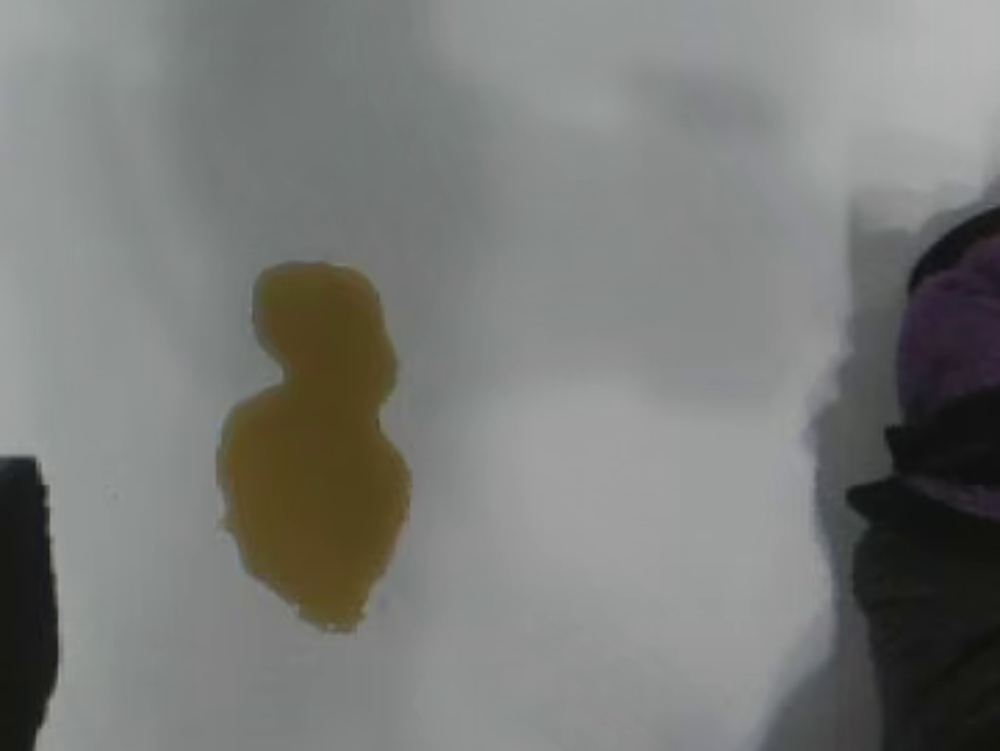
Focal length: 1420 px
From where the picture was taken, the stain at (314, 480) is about 11 in away.
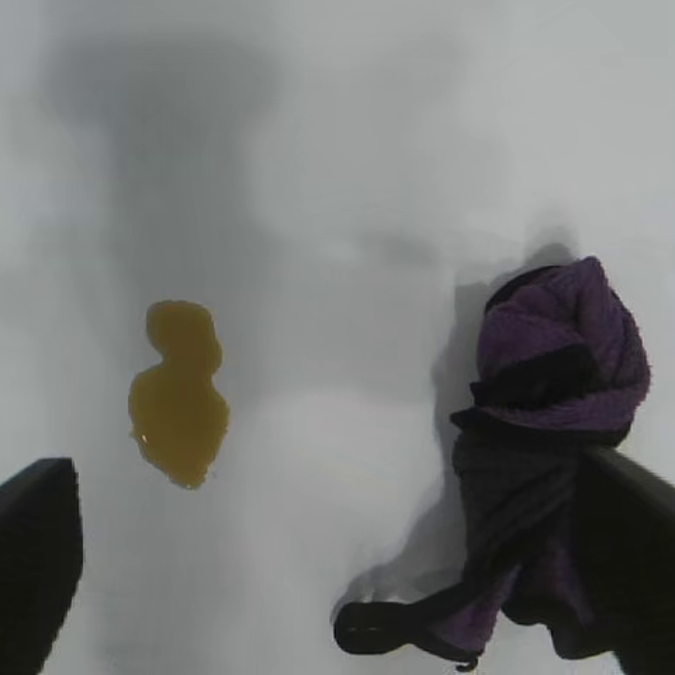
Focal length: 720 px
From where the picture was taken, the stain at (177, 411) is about 11 in away.
